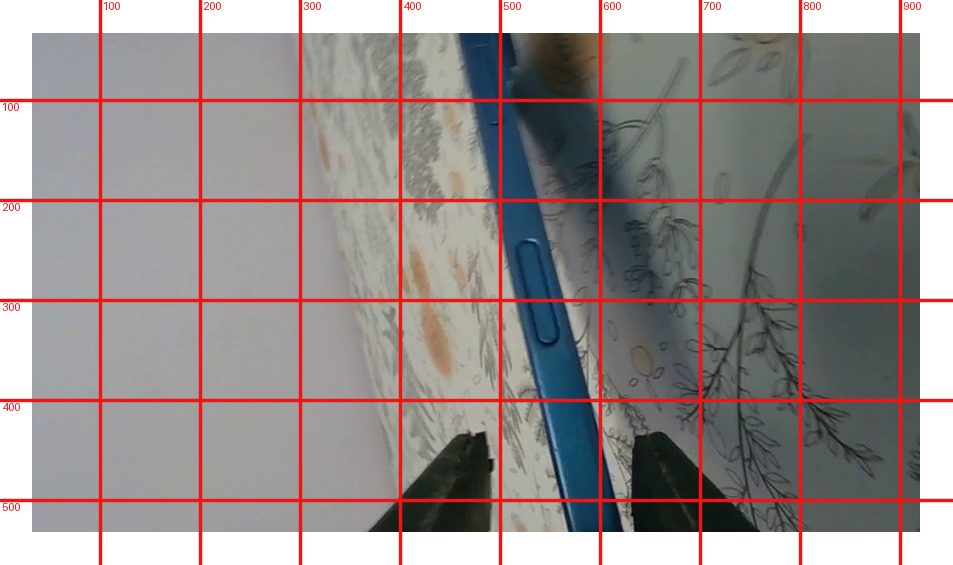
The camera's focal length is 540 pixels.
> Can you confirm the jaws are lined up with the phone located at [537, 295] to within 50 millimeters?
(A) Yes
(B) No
(A) Yes
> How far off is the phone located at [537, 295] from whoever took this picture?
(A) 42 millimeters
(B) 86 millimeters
(B) 86 millimeters
